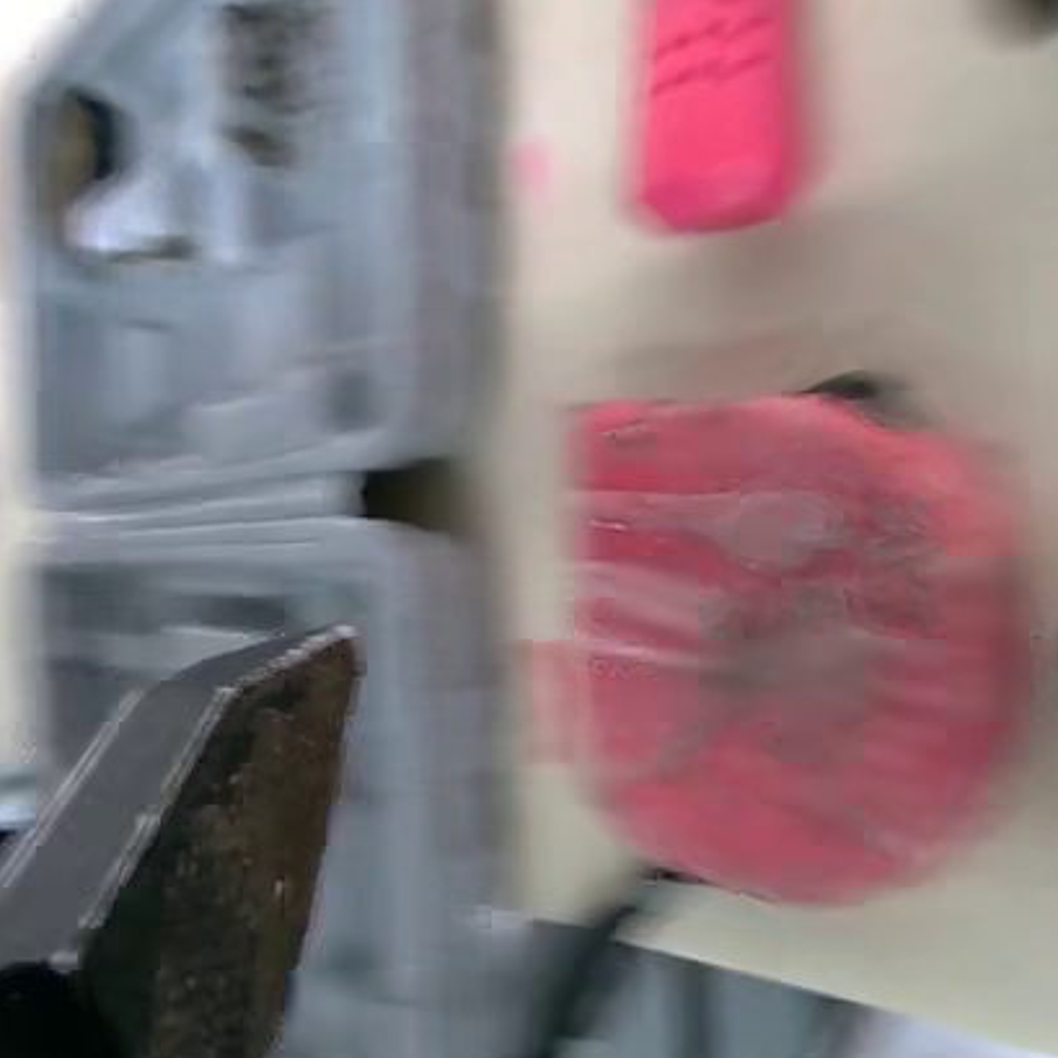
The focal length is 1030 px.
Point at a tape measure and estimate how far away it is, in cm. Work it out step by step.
Position in the image: (785, 637)
Endpoints: (794, 394), (794, 898)
Span in pixels = 898 - 394 = 504 px
Physical span ≈ 5.0 cm
Distance from the camera = focal length * physical span / span in pixels = 1030 * 5.0 / 504 = 10.2 cm
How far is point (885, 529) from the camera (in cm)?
9.9
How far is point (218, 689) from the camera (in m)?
0.071
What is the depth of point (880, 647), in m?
0.099
